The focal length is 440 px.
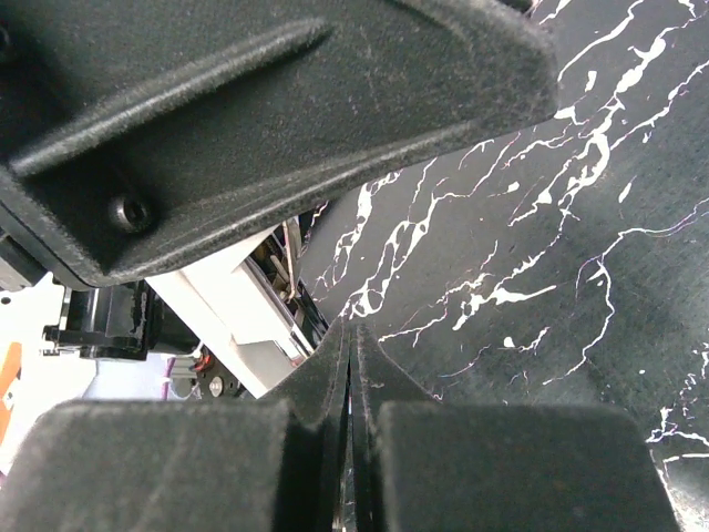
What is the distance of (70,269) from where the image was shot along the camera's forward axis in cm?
7.3

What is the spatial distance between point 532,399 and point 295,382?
175 mm

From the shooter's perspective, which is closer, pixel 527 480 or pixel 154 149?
pixel 527 480

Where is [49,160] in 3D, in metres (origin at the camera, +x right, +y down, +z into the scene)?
(-0.043, -0.016, 0.061)

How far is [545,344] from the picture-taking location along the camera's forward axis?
0.738ft

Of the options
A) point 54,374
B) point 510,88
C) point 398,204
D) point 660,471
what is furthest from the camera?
point 54,374

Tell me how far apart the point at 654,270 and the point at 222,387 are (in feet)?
1.22

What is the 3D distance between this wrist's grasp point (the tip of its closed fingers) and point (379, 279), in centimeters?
16.9

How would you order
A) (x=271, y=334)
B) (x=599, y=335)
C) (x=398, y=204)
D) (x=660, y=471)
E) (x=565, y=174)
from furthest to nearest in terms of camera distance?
(x=398, y=204) > (x=565, y=174) > (x=599, y=335) > (x=660, y=471) > (x=271, y=334)

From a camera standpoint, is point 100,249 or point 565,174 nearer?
point 100,249

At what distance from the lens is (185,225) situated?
7.6cm

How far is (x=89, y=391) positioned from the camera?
74.0 centimetres

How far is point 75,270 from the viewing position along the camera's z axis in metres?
0.07

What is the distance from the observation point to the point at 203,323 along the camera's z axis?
0.395ft

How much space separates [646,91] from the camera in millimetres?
215

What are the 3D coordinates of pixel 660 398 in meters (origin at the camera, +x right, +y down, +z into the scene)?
(0.133, 0.056, 0.186)

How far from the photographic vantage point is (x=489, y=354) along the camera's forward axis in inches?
9.68

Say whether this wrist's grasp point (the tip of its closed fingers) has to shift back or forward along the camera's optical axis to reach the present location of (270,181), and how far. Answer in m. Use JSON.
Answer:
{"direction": "back", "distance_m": 0.074}

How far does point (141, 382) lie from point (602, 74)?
0.61 m

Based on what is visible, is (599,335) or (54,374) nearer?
(599,335)

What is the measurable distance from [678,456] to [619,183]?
0.413ft

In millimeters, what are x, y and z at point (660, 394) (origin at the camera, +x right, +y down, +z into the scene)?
(133, 54, 187)

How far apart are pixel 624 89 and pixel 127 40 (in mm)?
243

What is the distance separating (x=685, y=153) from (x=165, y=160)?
0.738ft

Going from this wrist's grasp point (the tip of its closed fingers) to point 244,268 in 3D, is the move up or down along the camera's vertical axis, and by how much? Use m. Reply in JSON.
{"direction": "up", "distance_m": 0.020}

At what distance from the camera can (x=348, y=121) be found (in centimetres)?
6.7

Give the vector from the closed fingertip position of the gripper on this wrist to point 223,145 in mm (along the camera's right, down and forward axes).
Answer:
(-20, -40, -78)
